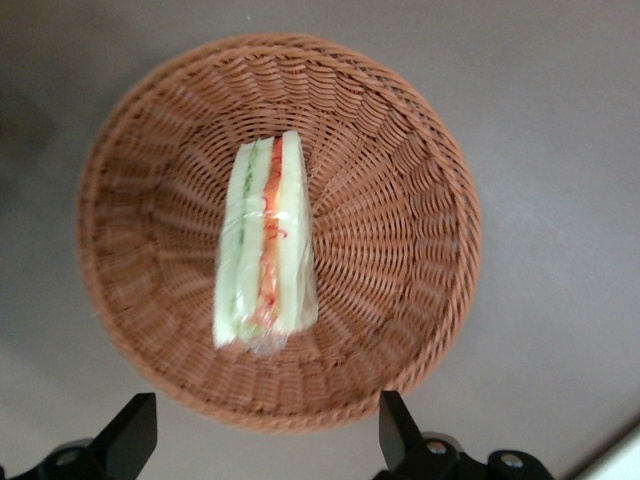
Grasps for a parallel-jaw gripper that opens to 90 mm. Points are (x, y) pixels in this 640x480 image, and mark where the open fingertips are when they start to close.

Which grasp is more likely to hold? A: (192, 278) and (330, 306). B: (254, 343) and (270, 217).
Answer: A

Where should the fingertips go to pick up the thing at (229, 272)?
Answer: [[197, 291], [327, 274]]

